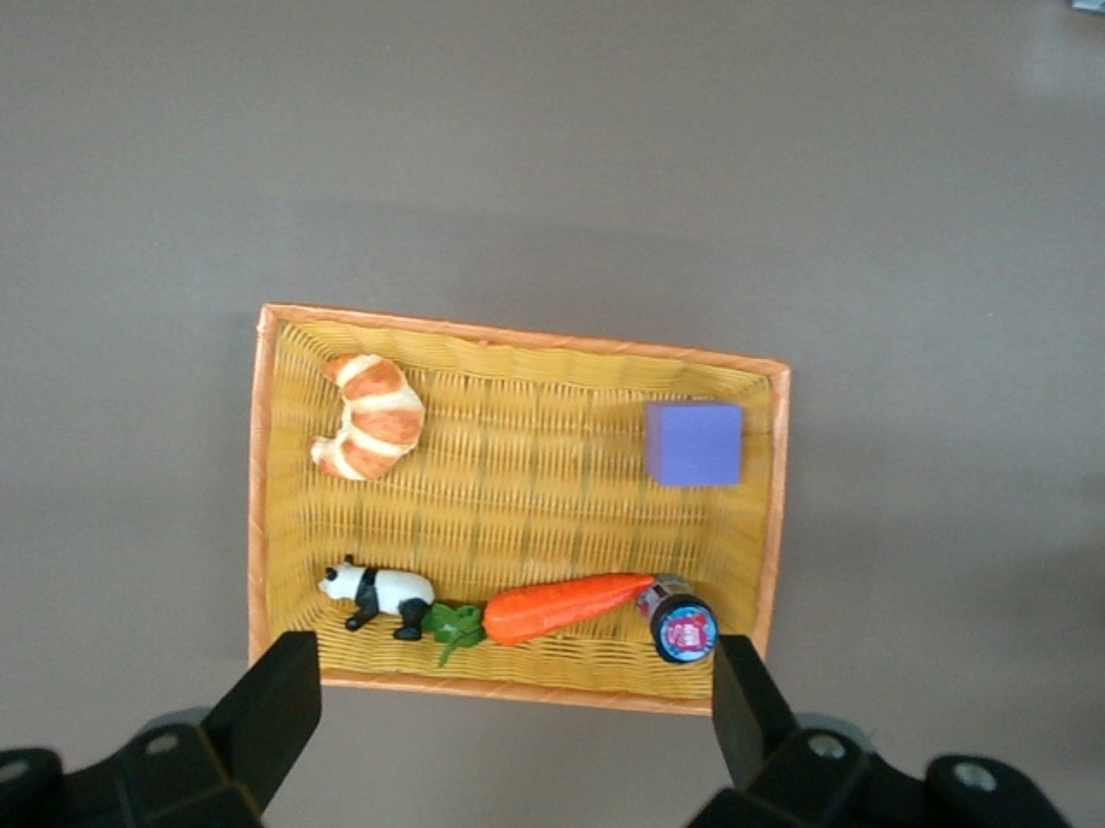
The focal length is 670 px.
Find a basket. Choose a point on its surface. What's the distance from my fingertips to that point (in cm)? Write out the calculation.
Where the fingertips would meet: at (516, 674), depth ≈ 16.4 cm
Basket: at (524, 487), depth ≈ 56.0 cm
Ahead = object depth - fingertip depth = 56.0 - 16.4 = 39.6 cm
Right of the fingertips ≈ -1.8 cm
Down from the fingertips ≈ -0.7 cm
Total distance = √(ahead² + right² + down²) = √(39.6² + (-1.8)² + (-0.7)²) = 39.6 cm
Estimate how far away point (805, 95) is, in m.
0.55
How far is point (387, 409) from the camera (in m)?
0.50
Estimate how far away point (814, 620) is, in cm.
59.3
